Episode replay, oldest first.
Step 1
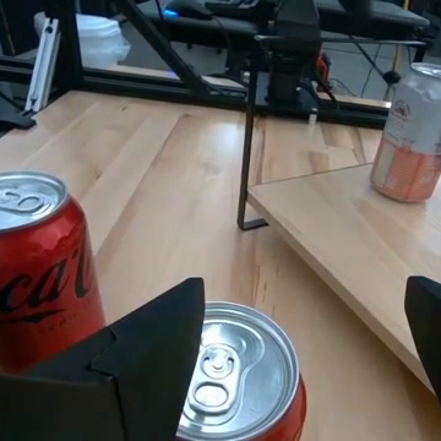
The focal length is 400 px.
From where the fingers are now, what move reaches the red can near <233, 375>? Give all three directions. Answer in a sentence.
For the tool tip to get to the red can near <233, 375>, move it 0.9 inches to the left, 1.4 inches down and 0.3 inches forward.
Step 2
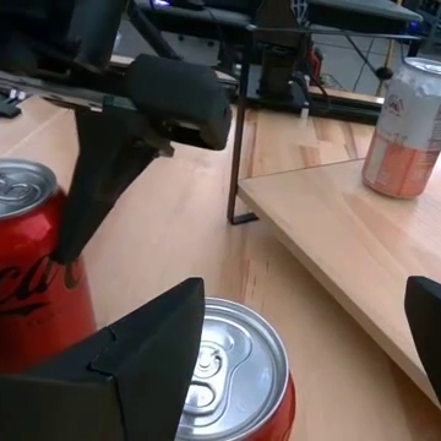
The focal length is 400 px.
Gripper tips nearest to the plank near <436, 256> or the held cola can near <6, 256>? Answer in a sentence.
Checking the plank near <436, 256> against the held cola can near <6, 256>, the one nearer my gripper is the held cola can.
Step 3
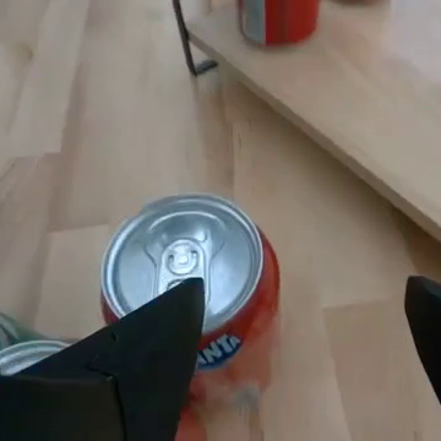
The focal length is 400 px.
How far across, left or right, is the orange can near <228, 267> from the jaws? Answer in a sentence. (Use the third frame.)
The lateral move that lines the hand up with the orange can near <228, 267> is 1.0 inches to the left.
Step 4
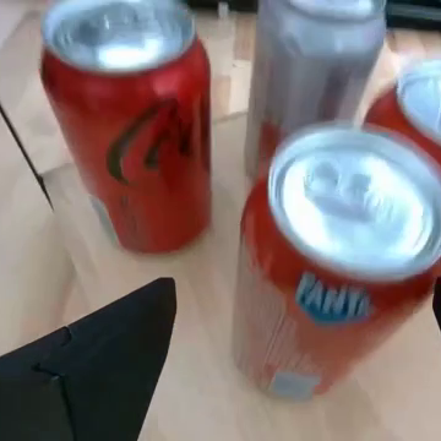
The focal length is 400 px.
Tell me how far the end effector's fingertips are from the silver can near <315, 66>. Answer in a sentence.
The gap from the gripper tips to the silver can near <315, 66> is around 4.7 inches.
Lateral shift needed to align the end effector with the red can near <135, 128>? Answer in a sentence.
Measured left/right from the fingertips, the red can near <135, 128> sits 2.5 inches to the left.
